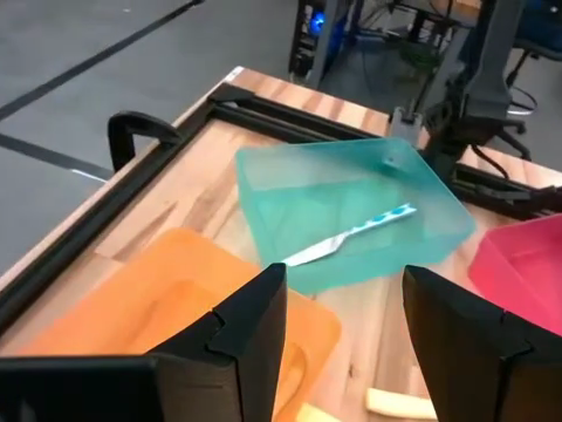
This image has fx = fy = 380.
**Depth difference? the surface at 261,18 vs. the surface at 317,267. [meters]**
2.81

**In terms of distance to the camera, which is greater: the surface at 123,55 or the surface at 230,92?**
surface at 123,55

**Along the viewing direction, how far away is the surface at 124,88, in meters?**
2.17

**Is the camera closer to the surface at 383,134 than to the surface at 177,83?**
Yes

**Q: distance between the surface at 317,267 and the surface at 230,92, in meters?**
0.39

